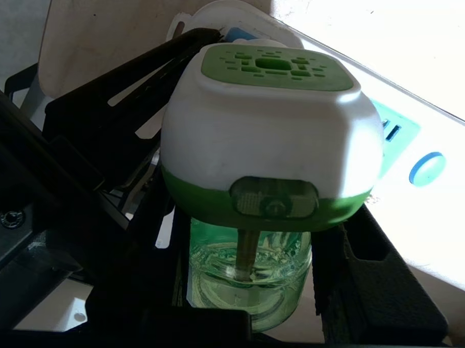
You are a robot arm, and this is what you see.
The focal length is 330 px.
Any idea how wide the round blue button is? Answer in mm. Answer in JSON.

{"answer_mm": 21}

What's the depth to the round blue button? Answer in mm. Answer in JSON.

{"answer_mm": 169}

